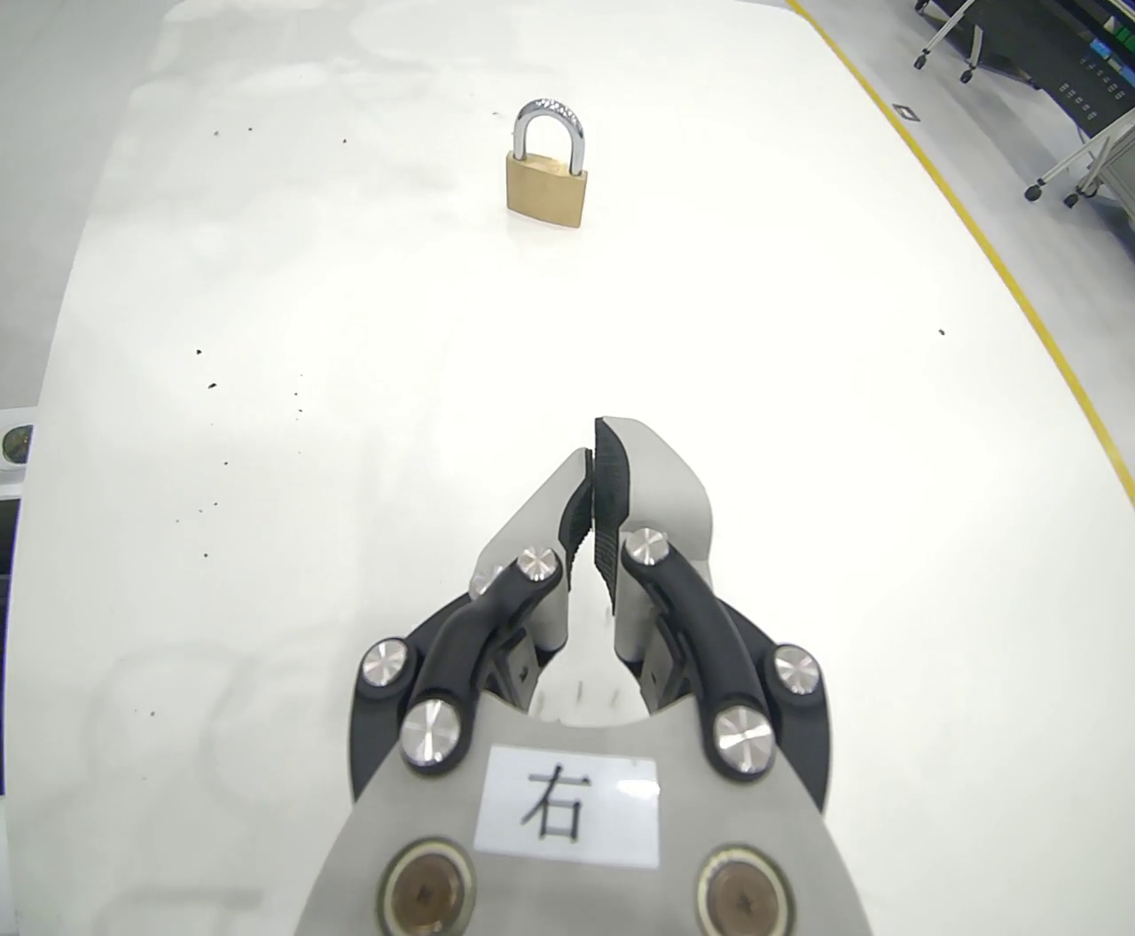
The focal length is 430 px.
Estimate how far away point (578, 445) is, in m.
0.197
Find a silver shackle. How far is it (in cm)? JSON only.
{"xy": [537, 108], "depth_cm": 19.9}
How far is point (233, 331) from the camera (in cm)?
20.0
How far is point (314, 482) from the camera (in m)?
0.177
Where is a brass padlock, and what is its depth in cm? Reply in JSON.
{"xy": [545, 190], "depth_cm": 23.0}
